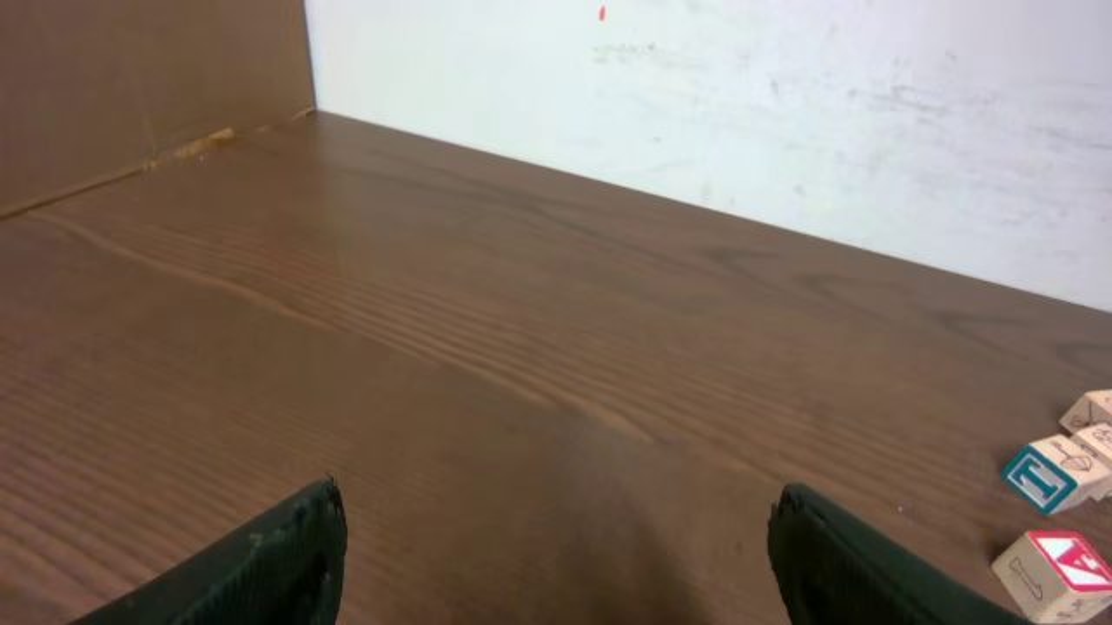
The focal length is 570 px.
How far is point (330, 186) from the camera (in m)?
0.557
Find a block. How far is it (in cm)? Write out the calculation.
Position in the image: (1055, 474)
Opposite edges: (1034, 503), (1079, 448)
Apparent size = √((1079 - 1034)² + (503 - 448)²) = 71 px
Actual size ≈ 4.0 cm
Distance = focal length × actual size / apparent size = 570 × 4.0 / 71 = 32.1 cm
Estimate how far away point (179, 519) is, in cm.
25.8
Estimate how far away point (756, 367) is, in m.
0.398
